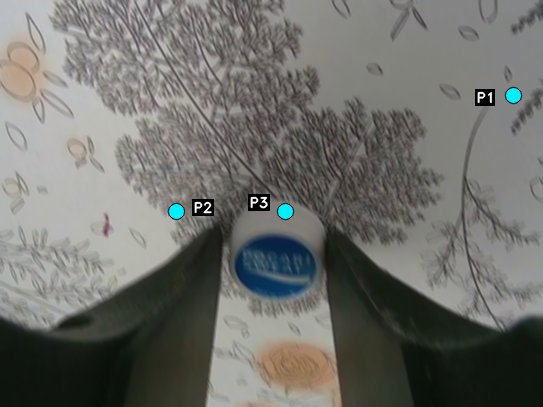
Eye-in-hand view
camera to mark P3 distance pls Roughly 13.8 centimeters.
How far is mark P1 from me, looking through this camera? Roughly 12.1 centimeters.
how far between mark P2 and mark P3 Roughly 3.6 centimeters.
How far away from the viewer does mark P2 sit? Roughly 14.8 centimeters.
